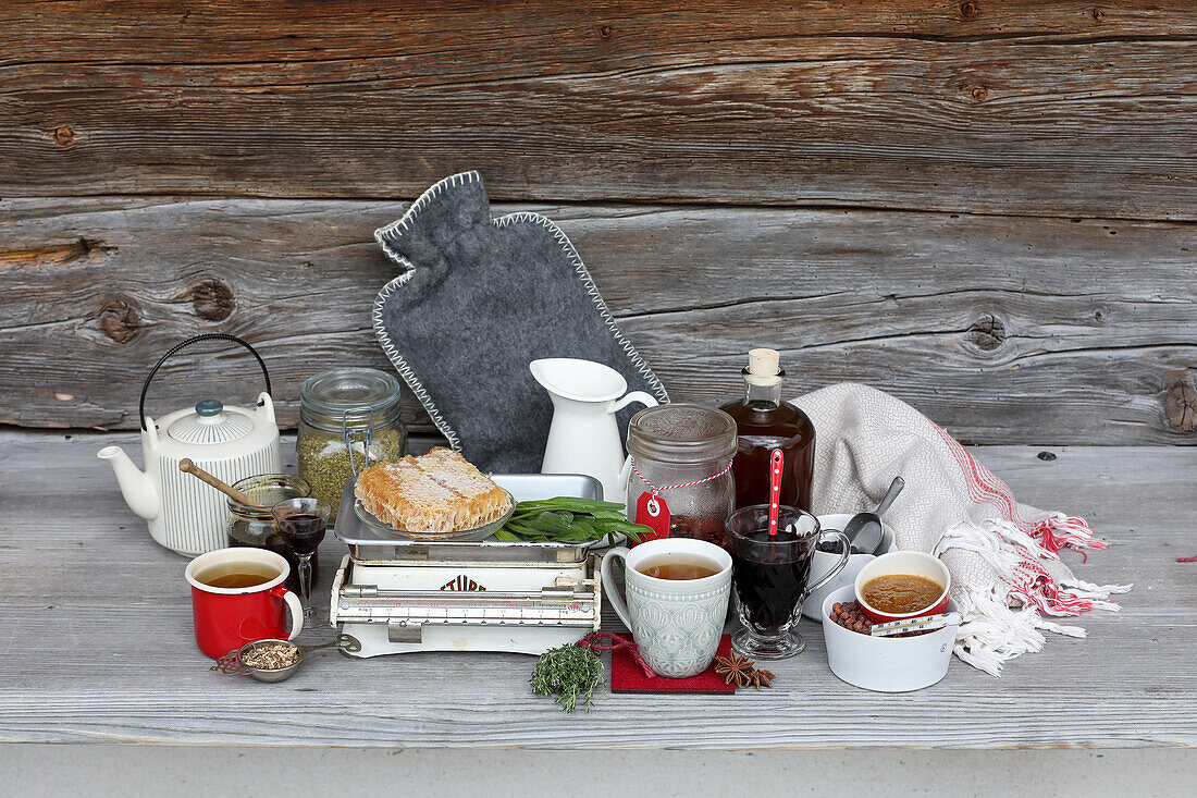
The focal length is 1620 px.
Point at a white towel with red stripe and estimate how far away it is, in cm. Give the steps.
Location: (953, 520)
Edges: (810, 393), (1082, 635)
Size in pixels = √((1082 − 810)² + (635 − 393)²) = 364 px
Physical size ≈ 35.3 cm
Distance = focal length × physical size / size in pixels = 1620 × 35.3 / 364 = 157.1 cm
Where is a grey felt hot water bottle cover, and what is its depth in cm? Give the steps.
Location: (491, 320)
Edges: (427, 191), (539, 468)
Size in pixels = √((539 − 427)² + (468 − 191)²) = 299 px
Physical size ≈ 31.4 cm
Distance = focal length × physical size / size in pixels = 1620 × 31.4 / 299 = 170.1 cm
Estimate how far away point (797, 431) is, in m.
1.53
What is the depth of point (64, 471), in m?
1.78
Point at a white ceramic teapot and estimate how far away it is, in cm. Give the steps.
Location: (207, 449)
Edges: (150, 535), (260, 357)
Size in pixels = √((260 − 150)² + (535 − 357)²) = 209 px
Physical size ≈ 20.0 cm
Distance = focal length × physical size / size in pixels = 1620 × 20.0 / 209 = 155.0 cm
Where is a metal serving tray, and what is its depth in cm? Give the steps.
Location: (461, 550)
Edges: (336, 536), (600, 498)
Size in pixels = √((600 − 336)² + (536 − 498)²) = 267 px
Physical size ≈ 23.2 cm
Distance = focal length × physical size / size in pixels = 1620 × 23.2 / 267 = 140.8 cm
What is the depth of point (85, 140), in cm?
173.2
